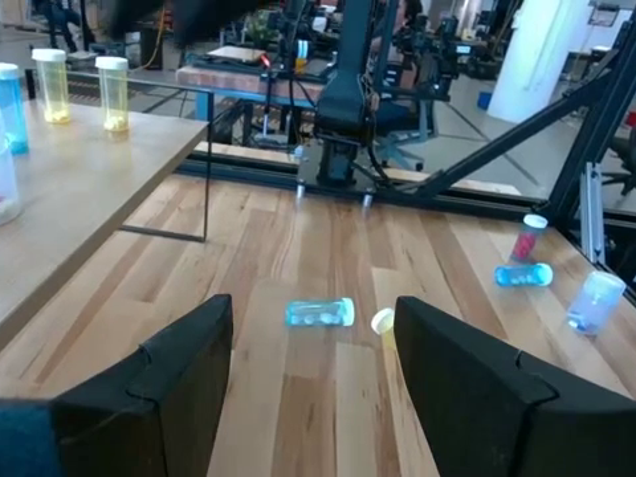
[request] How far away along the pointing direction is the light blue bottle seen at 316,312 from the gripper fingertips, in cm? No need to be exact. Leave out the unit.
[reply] 27
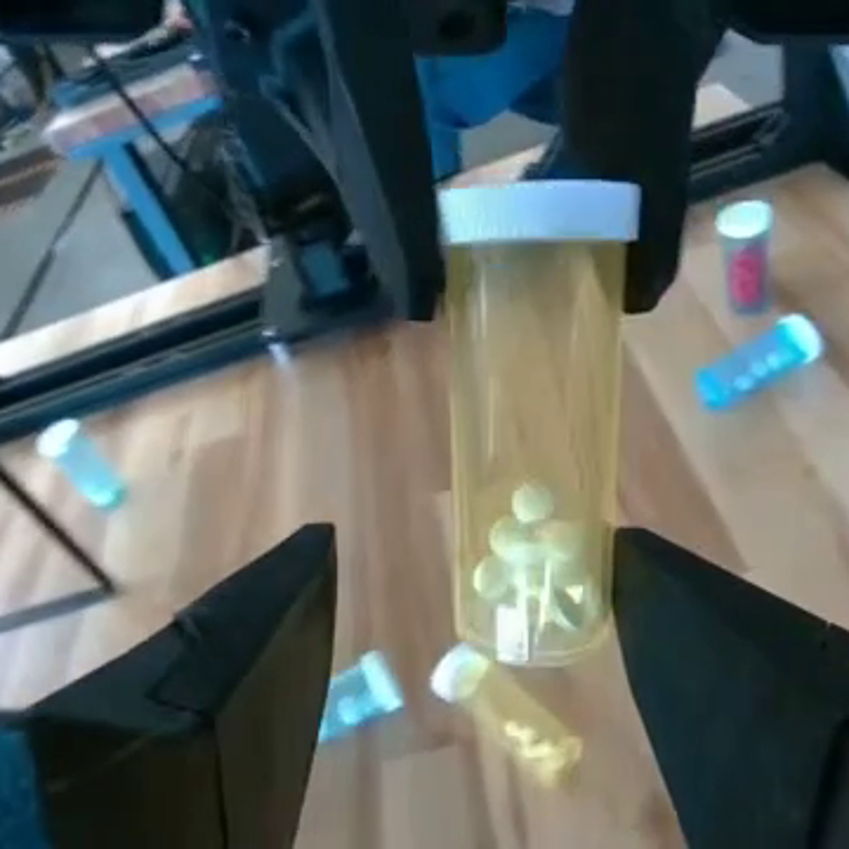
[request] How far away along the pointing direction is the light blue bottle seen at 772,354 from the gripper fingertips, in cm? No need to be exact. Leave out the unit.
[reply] 30
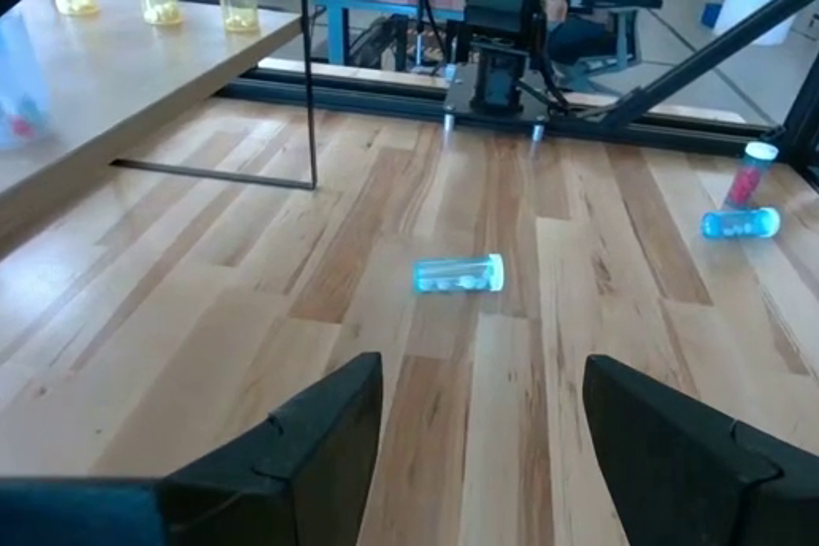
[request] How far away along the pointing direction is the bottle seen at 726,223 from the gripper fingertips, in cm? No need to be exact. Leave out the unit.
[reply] 35
